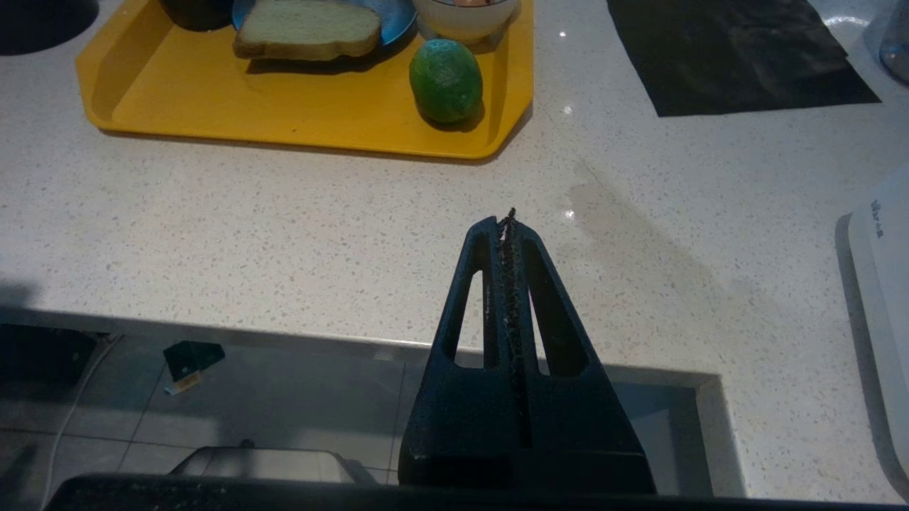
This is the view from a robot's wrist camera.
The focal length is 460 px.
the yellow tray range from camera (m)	0.46
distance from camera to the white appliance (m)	0.34
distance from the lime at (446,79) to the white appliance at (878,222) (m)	0.35
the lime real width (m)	0.06
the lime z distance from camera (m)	0.37
